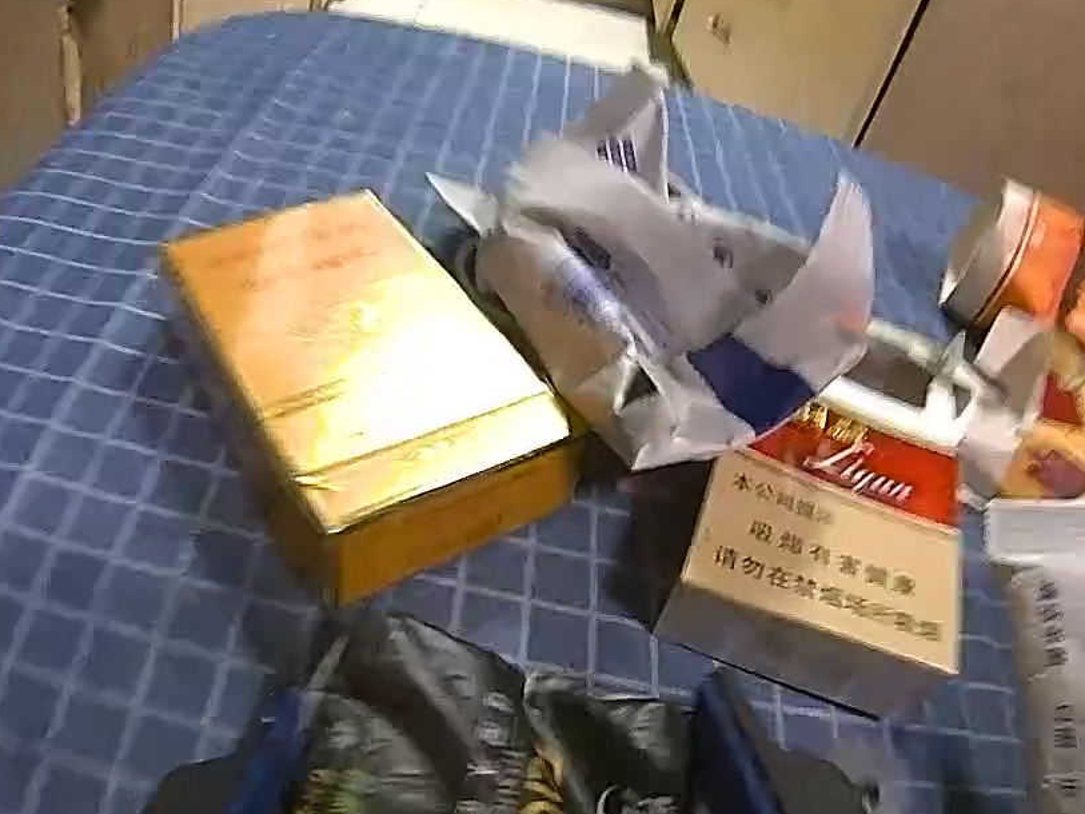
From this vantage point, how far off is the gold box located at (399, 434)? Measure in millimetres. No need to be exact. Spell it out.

One hundred forty-one millimetres.

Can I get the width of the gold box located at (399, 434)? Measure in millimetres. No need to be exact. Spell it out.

Fifty-five millimetres.

